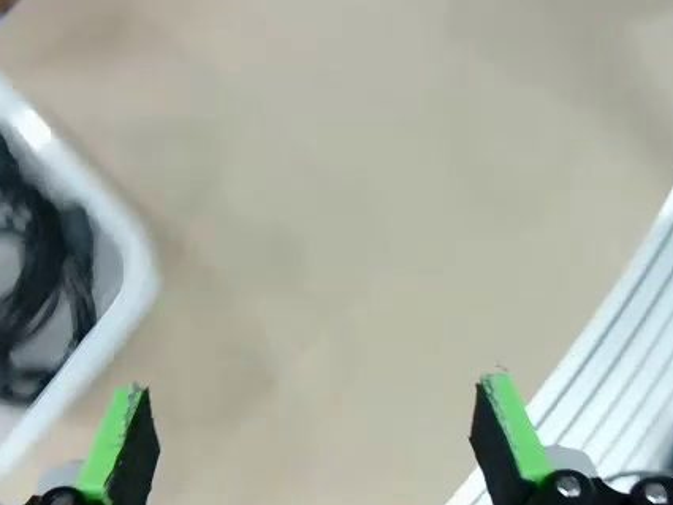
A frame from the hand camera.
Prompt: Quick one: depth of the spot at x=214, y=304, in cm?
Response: It's 43.7 cm away.

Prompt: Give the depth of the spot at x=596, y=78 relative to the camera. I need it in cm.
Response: About 46.5 cm.

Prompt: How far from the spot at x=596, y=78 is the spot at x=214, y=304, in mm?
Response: Roughly 384 mm in a straight line.

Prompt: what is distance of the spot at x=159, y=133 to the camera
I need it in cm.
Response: Close to 45.5 cm.

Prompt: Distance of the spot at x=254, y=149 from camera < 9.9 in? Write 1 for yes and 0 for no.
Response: 0

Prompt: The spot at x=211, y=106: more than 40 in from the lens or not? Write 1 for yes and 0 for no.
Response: 0

